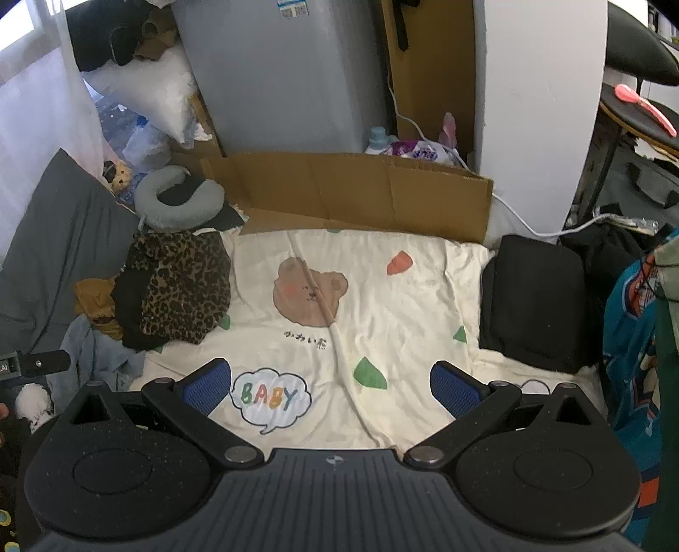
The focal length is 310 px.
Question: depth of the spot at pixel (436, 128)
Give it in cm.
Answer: 85.3 cm.

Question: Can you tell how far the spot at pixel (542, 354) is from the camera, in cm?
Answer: 49.5 cm.

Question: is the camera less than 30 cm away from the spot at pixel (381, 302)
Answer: No.

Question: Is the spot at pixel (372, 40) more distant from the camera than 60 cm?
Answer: Yes.

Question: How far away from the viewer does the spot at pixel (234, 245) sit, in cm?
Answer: 89.1 cm.

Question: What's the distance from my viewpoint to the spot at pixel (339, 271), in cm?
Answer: 76.4 cm.

